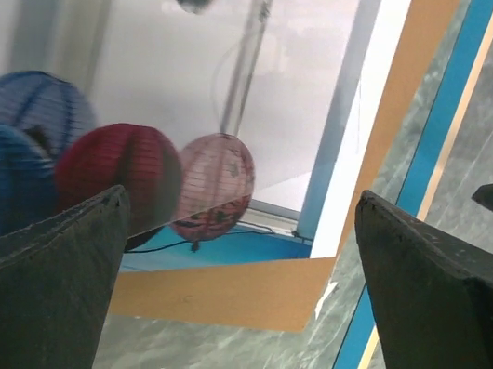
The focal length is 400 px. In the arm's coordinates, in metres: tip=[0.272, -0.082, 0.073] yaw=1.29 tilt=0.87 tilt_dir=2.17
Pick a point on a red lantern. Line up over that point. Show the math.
Red lantern: at (124, 154)
Where the gripper would land: (172, 158)
Error right in the picture ≈ -0.023 m
Error up in the picture ≈ 0.006 m
Picture right, in the arm's axes = (cos(yaw), sin(yaw)) = (cos(1.29), sin(1.29)) = (0.277, 0.961)
Picture up, in the arm's axes = (-sin(yaw), cos(yaw)) = (-0.961, 0.277)
Move = error right × picture right + error up × picture up = -0.023 × (0.277, 0.961) + 0.006 × (-0.961, 0.277) = (-0.012, -0.020) m
Target = tip + move = (0.272, -0.082) + (-0.012, -0.020) = (0.260, -0.102) m
Length of the move = √((-0.012)² + (-0.020)²) = 0.023 m
Already lined up (within 0.02 m)? 0.023 ≥ 0.02, so no
